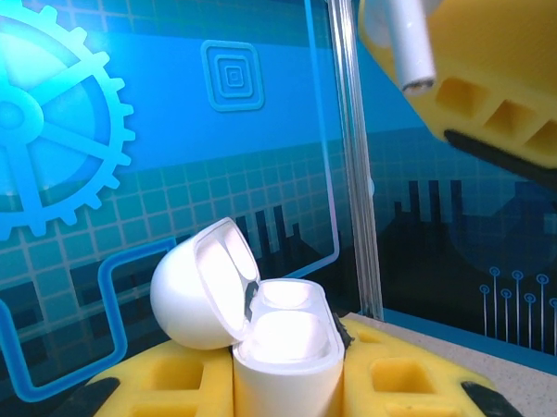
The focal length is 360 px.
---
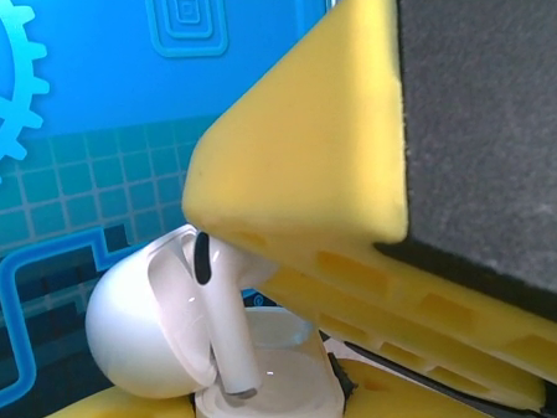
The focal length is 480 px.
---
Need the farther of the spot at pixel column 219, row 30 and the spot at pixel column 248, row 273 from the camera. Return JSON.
{"answer": "spot at pixel column 219, row 30"}

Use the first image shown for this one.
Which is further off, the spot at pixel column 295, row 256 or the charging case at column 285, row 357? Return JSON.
{"answer": "spot at pixel column 295, row 256"}

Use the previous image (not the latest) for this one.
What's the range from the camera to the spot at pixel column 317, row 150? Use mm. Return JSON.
{"answer_mm": 752}

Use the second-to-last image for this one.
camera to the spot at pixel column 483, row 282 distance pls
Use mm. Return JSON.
{"answer_mm": 665}

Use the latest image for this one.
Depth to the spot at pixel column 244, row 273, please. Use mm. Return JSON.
{"answer_mm": 68}

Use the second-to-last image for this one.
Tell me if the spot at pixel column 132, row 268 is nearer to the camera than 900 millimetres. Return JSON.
{"answer": true}

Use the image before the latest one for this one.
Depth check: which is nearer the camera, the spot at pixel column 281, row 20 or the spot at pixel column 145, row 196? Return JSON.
{"answer": "spot at pixel column 145, row 196"}

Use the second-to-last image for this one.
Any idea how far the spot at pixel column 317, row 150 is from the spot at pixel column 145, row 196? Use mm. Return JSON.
{"answer_mm": 369}

